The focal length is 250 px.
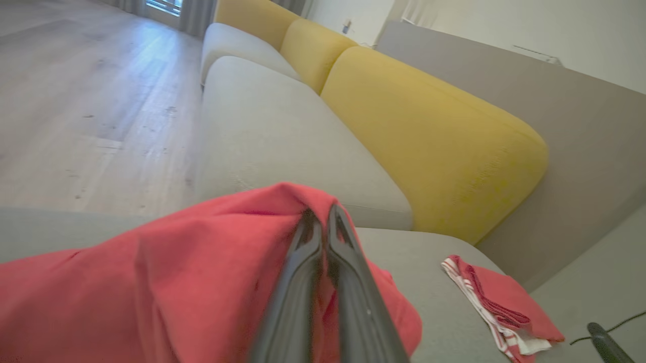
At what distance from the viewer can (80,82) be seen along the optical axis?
3.525ft

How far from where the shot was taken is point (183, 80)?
1600mm

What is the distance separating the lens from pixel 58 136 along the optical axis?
0.78m

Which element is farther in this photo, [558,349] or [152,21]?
[152,21]

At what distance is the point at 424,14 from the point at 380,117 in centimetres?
108.5

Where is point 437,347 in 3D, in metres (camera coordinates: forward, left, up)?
(0.296, -0.140, -0.190)

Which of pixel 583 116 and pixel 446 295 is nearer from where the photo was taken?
pixel 446 295

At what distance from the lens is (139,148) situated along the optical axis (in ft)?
2.98

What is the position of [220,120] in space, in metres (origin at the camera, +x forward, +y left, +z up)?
(0.666, 0.277, 0.195)

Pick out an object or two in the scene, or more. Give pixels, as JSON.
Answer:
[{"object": "cloth", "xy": [176, 282]}]

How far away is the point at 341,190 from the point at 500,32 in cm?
131.5

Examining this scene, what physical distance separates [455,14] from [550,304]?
1.59m

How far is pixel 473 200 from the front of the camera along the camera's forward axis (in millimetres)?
688

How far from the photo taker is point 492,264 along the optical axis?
2.015 ft

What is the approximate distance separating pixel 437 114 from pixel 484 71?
43.2cm

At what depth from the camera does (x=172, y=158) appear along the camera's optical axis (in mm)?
949

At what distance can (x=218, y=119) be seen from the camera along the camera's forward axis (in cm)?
67.8

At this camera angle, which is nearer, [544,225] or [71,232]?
[71,232]
